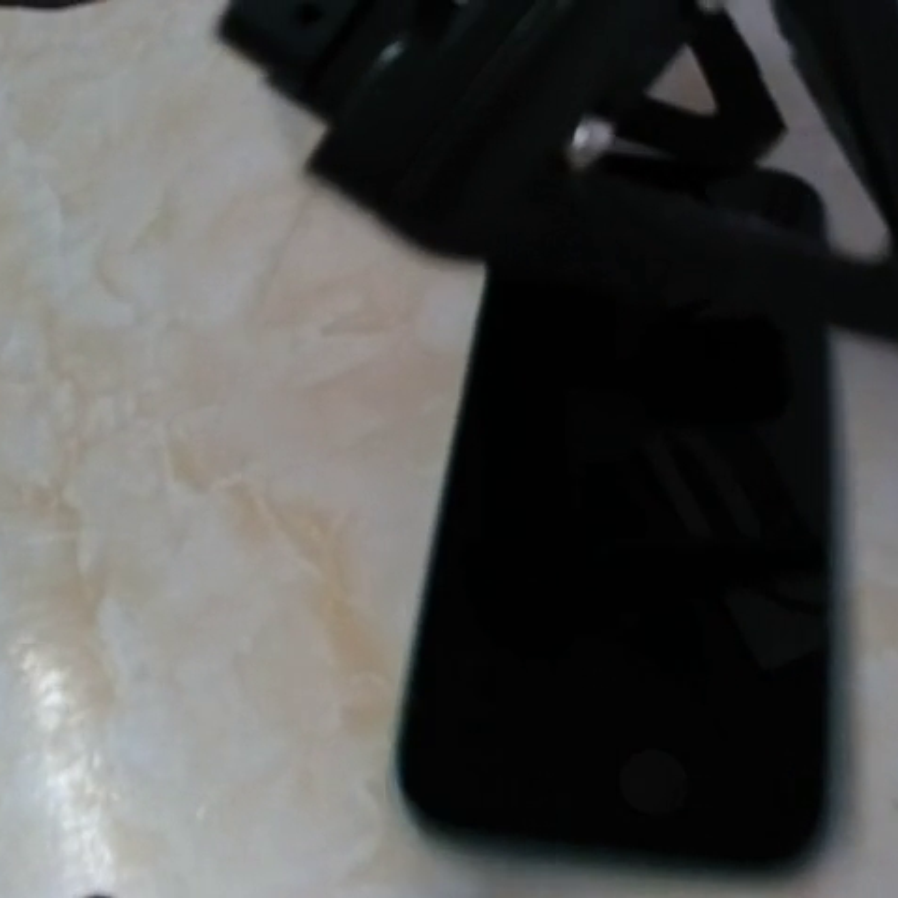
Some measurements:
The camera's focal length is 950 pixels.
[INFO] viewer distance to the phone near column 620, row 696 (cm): 16.0
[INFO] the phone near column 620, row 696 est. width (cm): 7.3
